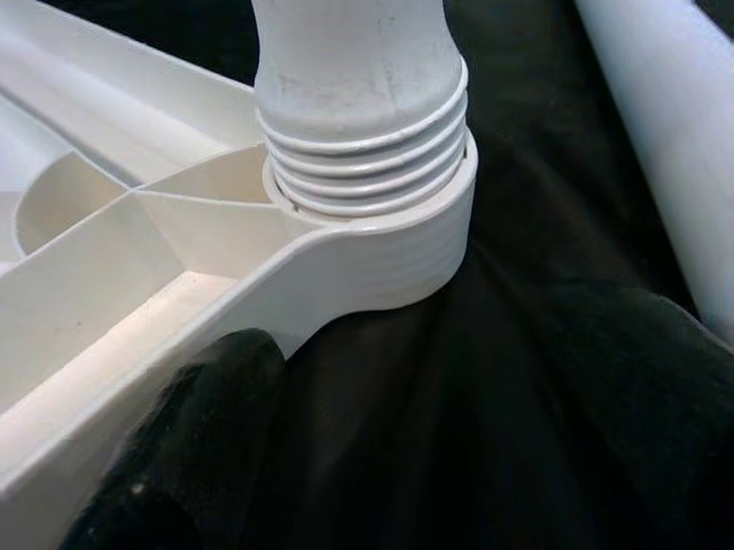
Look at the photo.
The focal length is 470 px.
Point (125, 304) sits 14 cm from the camera.
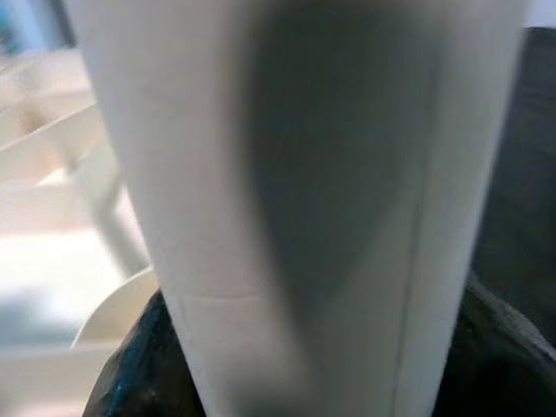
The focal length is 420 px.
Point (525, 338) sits 6 cm from the camera.
